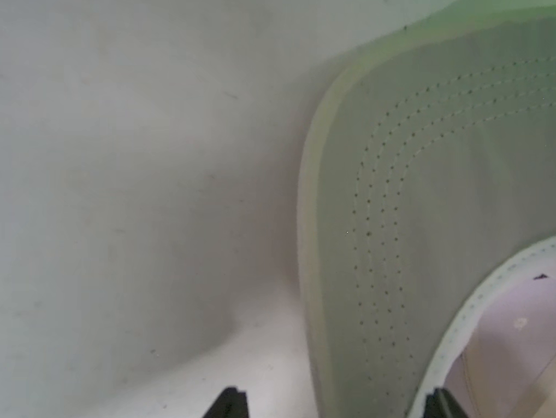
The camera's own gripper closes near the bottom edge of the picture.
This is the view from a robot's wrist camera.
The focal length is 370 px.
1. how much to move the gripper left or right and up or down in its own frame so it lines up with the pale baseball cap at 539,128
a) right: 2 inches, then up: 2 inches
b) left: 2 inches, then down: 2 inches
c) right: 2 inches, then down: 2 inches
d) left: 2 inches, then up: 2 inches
a
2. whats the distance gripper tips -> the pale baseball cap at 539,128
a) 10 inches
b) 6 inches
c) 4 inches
c
